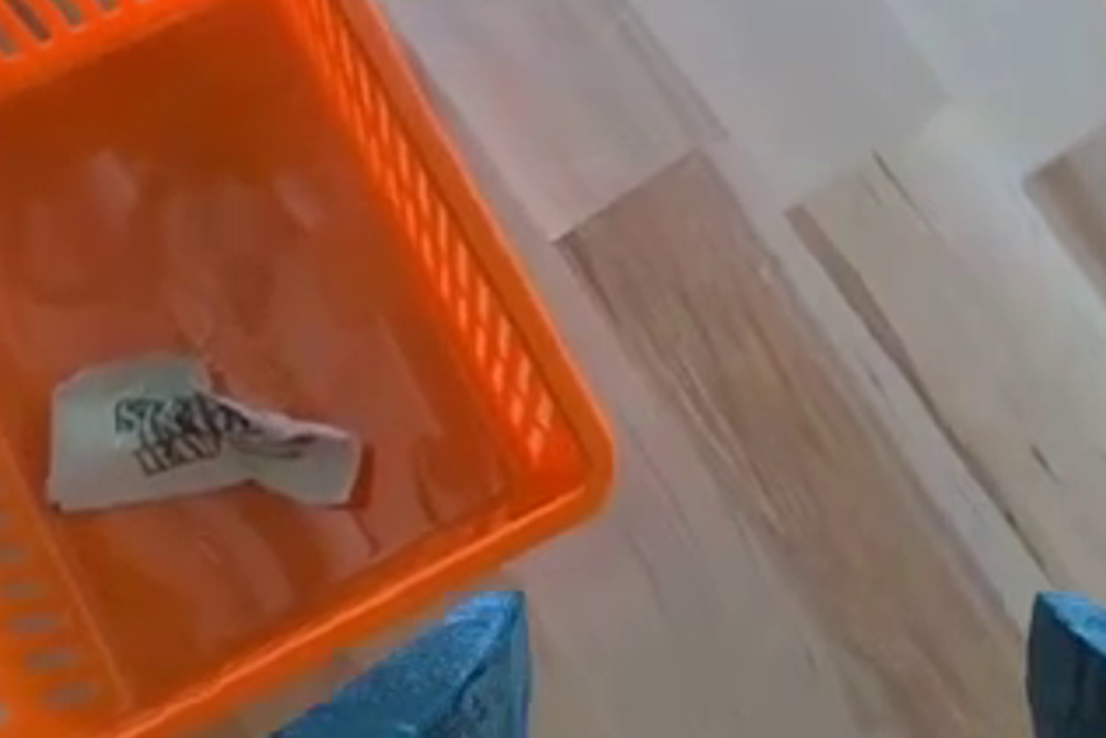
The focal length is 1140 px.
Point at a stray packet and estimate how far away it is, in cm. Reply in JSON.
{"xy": [159, 438], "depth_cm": 21.6}
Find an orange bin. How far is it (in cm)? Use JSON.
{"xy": [12, 138], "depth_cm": 23.0}
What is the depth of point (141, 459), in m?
0.216
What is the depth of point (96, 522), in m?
0.219
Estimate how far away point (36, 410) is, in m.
0.222
